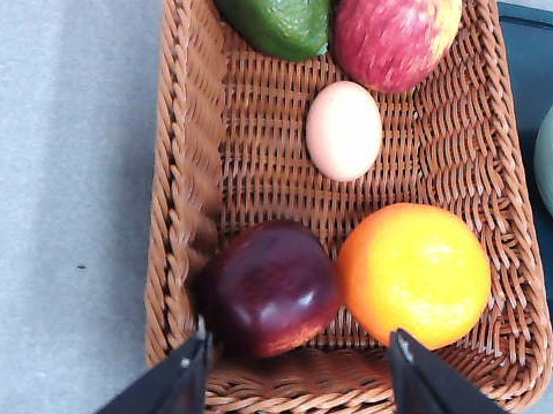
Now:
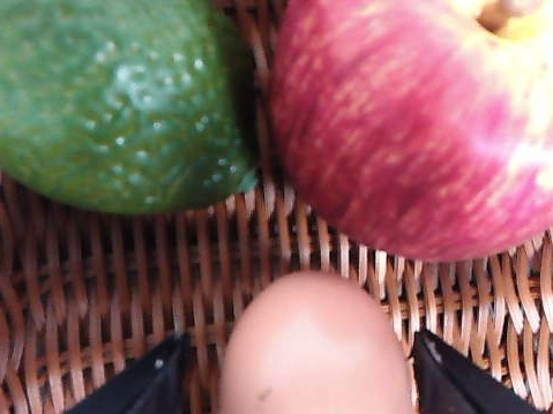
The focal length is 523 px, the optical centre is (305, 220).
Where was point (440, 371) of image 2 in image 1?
on the gripper
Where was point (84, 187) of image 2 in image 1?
[283, 24]
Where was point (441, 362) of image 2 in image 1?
on the gripper
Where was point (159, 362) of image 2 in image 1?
on the gripper
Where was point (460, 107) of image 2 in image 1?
out of view
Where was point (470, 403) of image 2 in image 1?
on the gripper
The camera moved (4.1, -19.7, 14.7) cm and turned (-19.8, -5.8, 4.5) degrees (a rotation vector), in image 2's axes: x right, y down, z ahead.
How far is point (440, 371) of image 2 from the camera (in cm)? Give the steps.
In image 1: it moves with the camera, so can't triangulate
Estimated depth ≈ 10.4 cm
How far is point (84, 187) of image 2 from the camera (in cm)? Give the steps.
In image 1: (283, 24)
Lens distortion: small
With the camera's turn undone = (283, 24) rotated by (19.8, 5.8, -4.5) degrees = (310, -223)
Shift in y = -223 - 187 = -410 px
Pixels from centre = -223 - 220 = -443 px
Depth = (focal length * move down - pixels from centre * move ahead) / shift = (523 * (-19.7) - (-443) * 14.7) / (-410) = (-10303.1 - (-6512.1)) / (-410) = -3791 / (-410) = 9.2 cm
